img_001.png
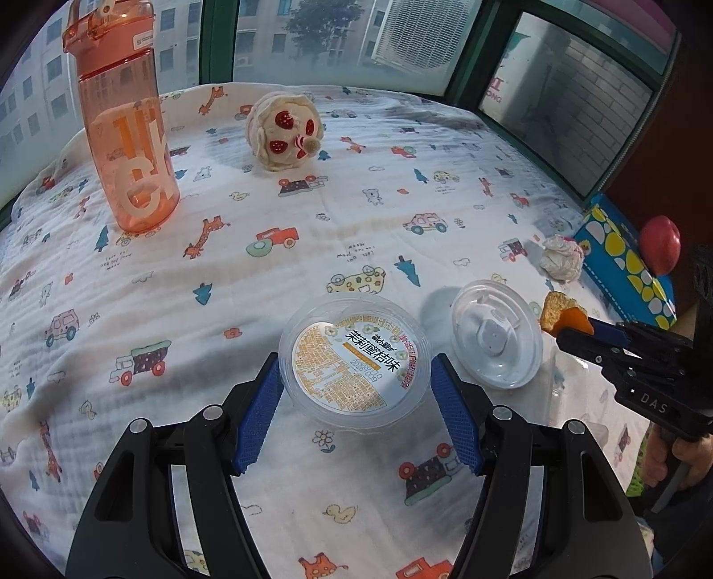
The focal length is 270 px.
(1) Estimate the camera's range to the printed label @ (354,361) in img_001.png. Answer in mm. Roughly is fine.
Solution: 121
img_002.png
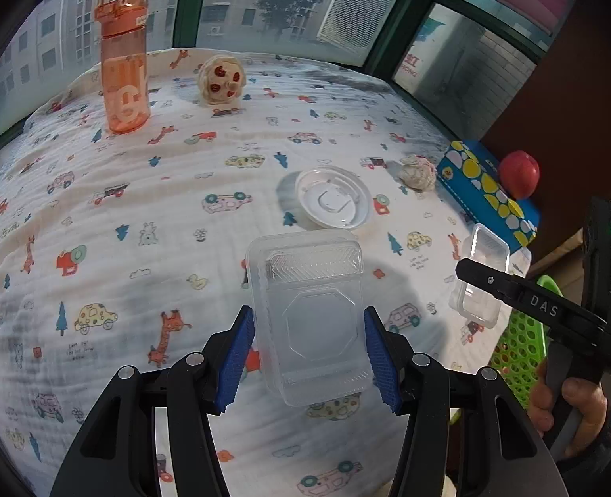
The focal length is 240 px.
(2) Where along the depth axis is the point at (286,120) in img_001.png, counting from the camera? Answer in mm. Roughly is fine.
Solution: 228
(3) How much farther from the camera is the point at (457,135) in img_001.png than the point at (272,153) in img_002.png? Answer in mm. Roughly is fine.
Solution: 162
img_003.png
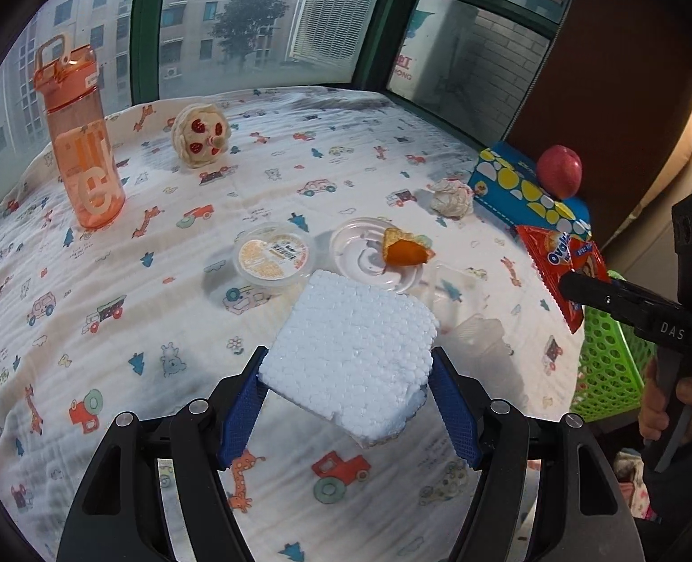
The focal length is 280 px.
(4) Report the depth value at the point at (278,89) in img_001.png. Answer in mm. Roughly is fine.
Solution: 355
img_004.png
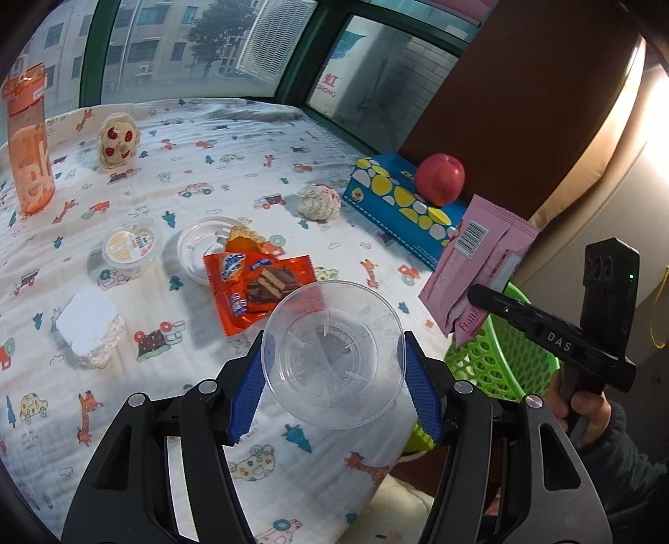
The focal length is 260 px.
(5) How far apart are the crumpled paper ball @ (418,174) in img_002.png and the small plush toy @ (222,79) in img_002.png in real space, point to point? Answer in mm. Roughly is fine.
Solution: 343
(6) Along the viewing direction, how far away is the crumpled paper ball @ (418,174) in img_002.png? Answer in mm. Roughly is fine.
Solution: 337
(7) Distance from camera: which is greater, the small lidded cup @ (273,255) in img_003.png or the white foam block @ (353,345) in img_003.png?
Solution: small lidded cup
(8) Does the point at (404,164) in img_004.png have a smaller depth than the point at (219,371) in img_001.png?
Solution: No
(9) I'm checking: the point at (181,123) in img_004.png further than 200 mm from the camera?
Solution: Yes
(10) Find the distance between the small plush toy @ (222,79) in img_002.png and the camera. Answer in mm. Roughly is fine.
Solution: 301
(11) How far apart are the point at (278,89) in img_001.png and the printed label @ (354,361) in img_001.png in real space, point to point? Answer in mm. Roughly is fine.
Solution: 452
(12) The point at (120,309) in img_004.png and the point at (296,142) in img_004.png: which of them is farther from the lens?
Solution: point at (296,142) in img_004.png
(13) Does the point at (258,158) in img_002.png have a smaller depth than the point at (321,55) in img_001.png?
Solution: Yes
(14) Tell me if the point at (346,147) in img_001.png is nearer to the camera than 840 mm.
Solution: Yes
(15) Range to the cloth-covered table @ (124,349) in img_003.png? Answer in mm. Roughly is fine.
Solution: 169
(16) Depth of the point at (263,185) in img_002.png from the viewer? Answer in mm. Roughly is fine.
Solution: 277
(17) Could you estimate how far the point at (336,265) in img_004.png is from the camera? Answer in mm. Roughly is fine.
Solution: 344
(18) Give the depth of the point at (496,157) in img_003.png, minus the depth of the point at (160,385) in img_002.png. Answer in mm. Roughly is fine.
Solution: 295
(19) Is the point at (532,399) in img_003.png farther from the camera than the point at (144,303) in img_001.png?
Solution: Yes
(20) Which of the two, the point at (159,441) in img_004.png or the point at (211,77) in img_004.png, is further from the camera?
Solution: point at (211,77) in img_004.png
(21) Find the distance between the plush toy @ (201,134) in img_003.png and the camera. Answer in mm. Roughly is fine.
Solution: 279
